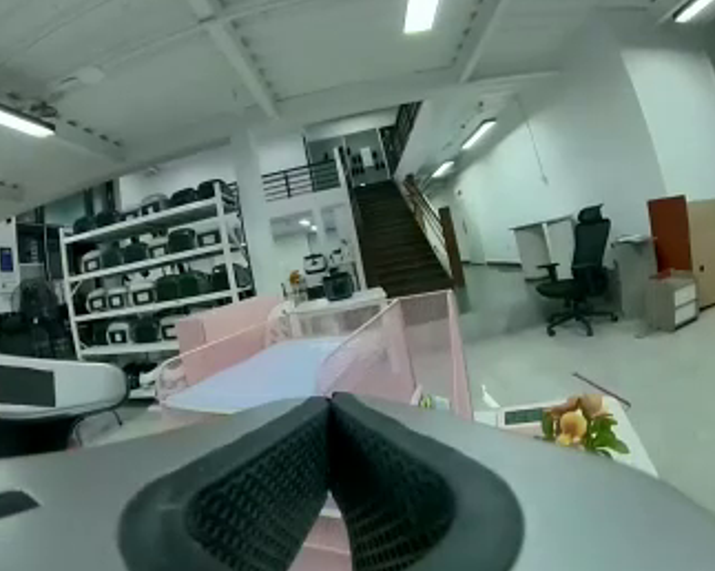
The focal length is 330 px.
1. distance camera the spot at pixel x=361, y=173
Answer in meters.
about 4.881 m
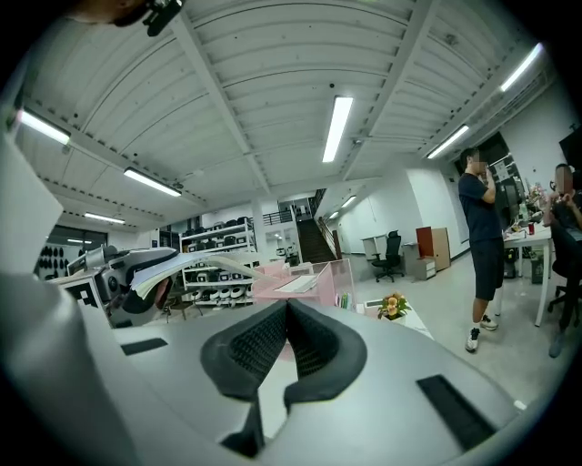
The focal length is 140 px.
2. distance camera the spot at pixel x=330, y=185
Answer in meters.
about 3.461 m
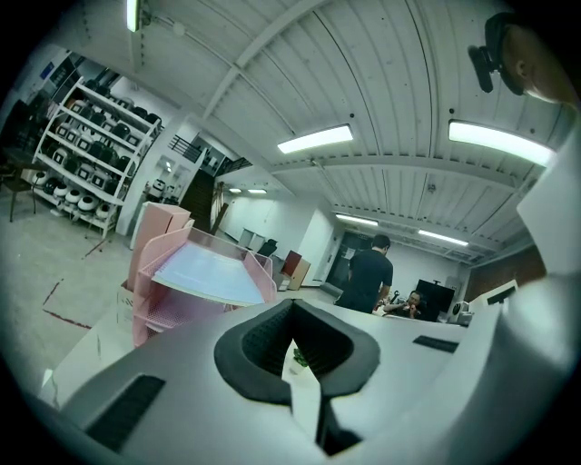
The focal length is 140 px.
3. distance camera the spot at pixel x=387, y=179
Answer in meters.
about 2.087 m
